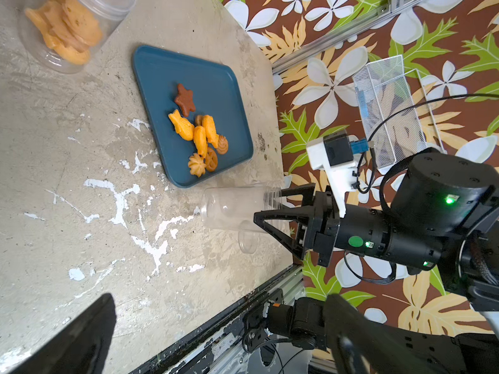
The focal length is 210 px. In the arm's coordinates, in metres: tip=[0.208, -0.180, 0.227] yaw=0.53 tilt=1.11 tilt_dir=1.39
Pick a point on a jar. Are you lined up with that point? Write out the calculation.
Jar: pixel (65, 29)
Where the gripper would land if lowered straight down: (56, 277)
Error right in the image ≈ -0.048 m (as if seen from straight overhead; perspective puts the point's pixel right of the landing spot)
Error up in the image ≈ 0.223 m
Image right, in the arm's axes = (cos(yaw), sin(yaw)) = (cos(0.53), sin(0.53)) = (0.863, 0.506)
Image up, in the arm's axes = (-sin(yaw), cos(yaw)) = (-0.506, 0.863)
Move = error right × image right + error up × image up = -0.048 × (0.863, 0.506) + 0.223 × (-0.506, 0.863) = (-0.154, 0.168) m
New position = tip + move = (0.208, -0.180) + (-0.154, 0.168) = (0.054, -0.012) m
Distance to move = √((-0.154)² + 0.168²) = 0.228 m
Lined up (within 0.02 m)? 0.228 ≥ 0.02, so no
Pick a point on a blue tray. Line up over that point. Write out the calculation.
Blue tray: pixel (164, 69)
Where the gripper would land if lowered straight down: (56, 277)
Error right in the image ≈ 0.097 m
Error up in the image ≈ 0.310 m
Image right, in the arm's axes = (cos(yaw), sin(yaw)) = (cos(0.53), sin(0.53)) = (0.863, 0.506)
Image up, in the arm's axes = (-sin(yaw), cos(yaw)) = (-0.506, 0.863)
Move = error right × image right + error up × image up = 0.097 × (0.863, 0.506) + 0.310 × (-0.506, 0.863) = (-0.073, 0.317) m
New position = tip + move = (0.208, -0.180) + (-0.073, 0.317) = (0.135, 0.137) m
Distance to move = √((-0.073)² + 0.317²) = 0.325 m
Lined up to begin with (within 0.02 m)? 0.325 ≥ 0.02, so no
